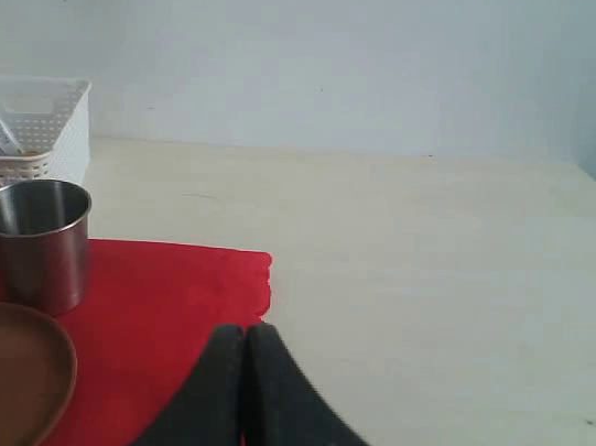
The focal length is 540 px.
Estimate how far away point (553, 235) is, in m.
0.55
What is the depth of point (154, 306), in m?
0.40
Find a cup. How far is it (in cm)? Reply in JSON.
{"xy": [31, 220], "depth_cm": 41.3}
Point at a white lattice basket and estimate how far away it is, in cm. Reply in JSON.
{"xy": [43, 110], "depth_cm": 62.3}
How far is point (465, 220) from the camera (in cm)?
56.2
